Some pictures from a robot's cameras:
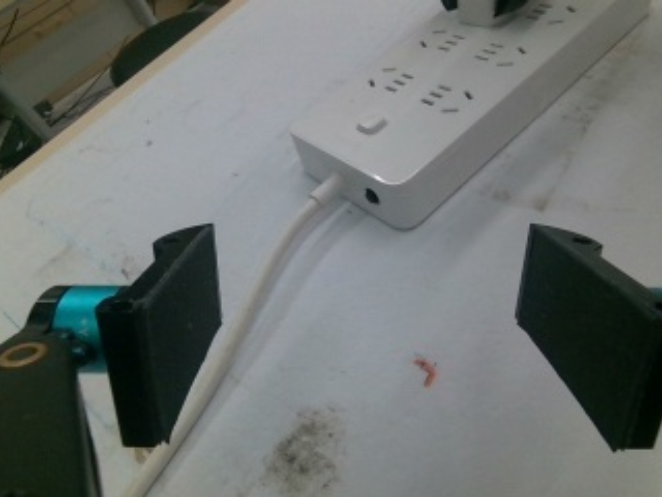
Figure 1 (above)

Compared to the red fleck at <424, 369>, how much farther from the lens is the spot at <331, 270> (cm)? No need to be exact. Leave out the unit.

4

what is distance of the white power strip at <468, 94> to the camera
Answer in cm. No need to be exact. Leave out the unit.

22

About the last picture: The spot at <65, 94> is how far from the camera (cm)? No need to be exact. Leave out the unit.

220

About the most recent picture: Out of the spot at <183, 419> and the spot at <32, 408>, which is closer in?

spot at <32, 408>

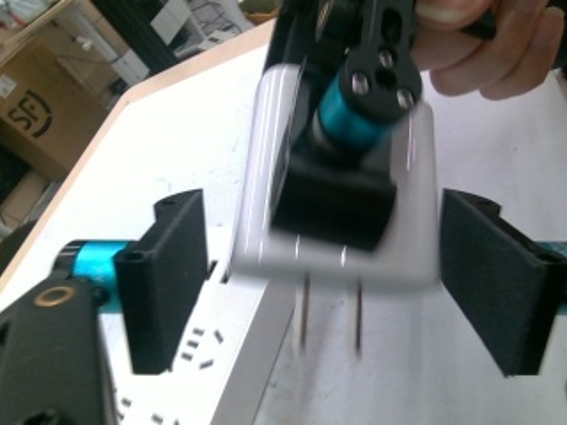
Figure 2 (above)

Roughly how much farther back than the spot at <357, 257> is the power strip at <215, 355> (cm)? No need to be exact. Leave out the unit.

8

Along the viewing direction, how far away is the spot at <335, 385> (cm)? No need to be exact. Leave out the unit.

18

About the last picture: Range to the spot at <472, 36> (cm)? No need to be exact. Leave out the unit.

14

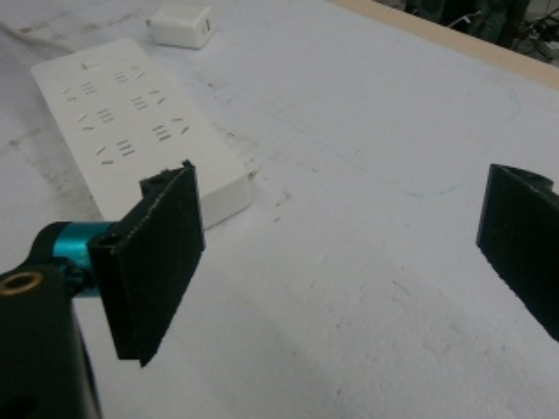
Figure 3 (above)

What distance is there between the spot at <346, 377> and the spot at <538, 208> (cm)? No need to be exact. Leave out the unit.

13

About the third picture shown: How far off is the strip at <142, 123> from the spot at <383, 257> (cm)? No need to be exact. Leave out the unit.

19

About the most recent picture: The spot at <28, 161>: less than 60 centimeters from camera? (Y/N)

Y.

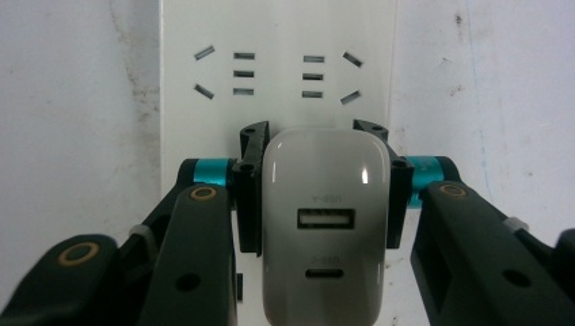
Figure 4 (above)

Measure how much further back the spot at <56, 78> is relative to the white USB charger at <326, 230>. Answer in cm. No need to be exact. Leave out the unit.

5

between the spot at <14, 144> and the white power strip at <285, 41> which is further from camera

spot at <14, 144>

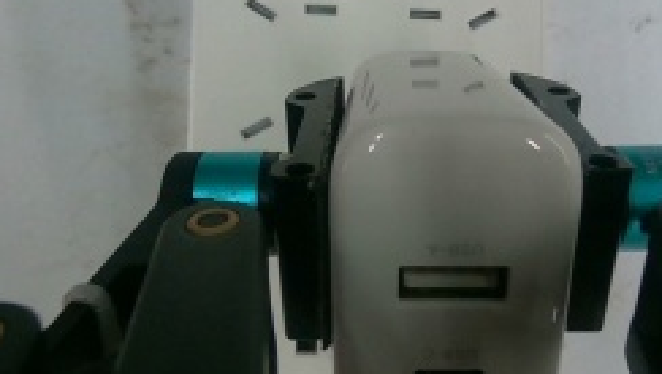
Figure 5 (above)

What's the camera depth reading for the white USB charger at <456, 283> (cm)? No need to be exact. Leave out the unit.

8

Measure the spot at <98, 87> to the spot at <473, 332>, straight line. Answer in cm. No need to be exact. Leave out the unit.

13

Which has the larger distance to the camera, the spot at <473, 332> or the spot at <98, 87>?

spot at <98, 87>

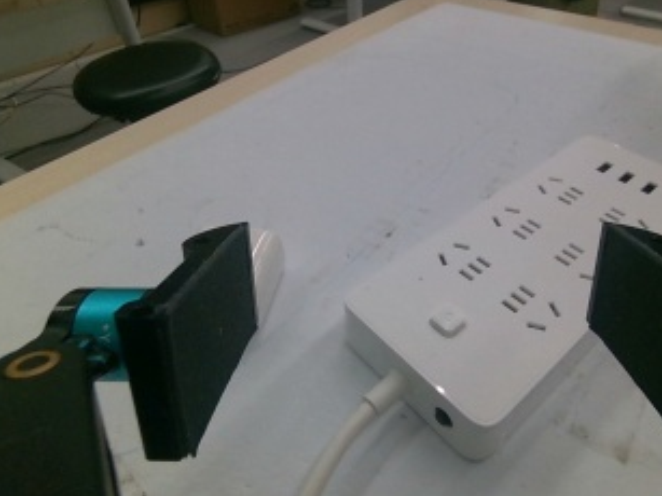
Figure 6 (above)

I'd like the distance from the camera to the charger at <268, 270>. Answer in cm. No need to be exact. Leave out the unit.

25

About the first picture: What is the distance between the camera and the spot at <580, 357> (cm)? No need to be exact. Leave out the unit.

9

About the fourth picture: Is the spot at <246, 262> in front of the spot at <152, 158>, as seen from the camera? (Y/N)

Y.

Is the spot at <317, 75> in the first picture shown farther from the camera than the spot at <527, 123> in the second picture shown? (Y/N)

Y.

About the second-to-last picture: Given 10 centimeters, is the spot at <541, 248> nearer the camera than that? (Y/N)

Y.

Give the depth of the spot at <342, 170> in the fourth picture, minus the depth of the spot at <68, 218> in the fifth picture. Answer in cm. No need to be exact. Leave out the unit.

-10

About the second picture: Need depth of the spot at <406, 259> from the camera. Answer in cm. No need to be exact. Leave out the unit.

11

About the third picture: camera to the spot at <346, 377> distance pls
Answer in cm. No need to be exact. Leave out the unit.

18

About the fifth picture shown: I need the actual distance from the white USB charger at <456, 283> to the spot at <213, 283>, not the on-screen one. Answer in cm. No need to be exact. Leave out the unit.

3

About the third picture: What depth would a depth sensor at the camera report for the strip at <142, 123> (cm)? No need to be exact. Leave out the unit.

27

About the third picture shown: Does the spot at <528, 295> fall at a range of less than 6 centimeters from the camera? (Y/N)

N.

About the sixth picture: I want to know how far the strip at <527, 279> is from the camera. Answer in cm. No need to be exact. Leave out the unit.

21

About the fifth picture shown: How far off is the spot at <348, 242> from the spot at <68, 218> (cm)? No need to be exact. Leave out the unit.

12

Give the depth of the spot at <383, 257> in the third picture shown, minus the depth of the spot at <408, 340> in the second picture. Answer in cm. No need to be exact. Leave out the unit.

5

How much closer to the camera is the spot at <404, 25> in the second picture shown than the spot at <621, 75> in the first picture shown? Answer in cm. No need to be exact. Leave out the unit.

14

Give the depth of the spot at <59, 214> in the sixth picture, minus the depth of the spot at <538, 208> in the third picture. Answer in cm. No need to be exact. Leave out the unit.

24

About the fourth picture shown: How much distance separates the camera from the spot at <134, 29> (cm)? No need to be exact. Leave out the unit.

13

